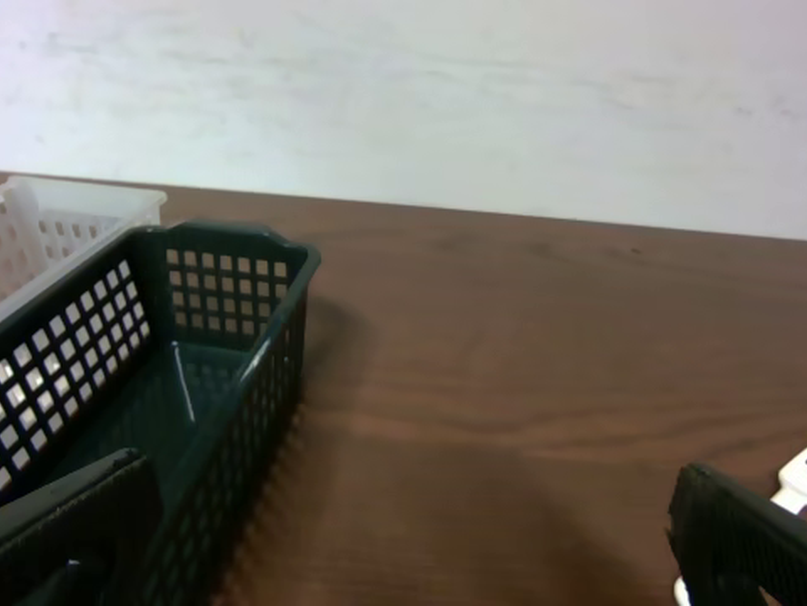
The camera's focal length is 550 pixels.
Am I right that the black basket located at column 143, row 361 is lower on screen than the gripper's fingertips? No.
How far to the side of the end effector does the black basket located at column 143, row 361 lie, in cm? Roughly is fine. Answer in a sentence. Measured left/right from the fingertips, the black basket located at column 143, row 361 sits 18 cm to the left.
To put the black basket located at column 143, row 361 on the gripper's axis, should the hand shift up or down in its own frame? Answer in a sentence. In the gripper frame, the vertical direction toward the black basket located at column 143, row 361 is down.
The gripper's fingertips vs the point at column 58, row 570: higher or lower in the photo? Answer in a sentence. The gripper's fingertips are higher in the photo.
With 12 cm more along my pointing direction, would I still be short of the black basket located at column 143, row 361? Yes.
